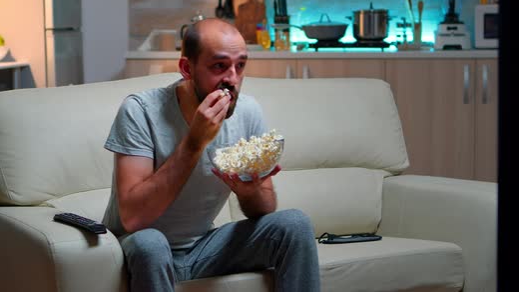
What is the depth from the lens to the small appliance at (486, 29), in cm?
529.3
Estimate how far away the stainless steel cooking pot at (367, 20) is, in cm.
535.5
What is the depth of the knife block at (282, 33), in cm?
553.9
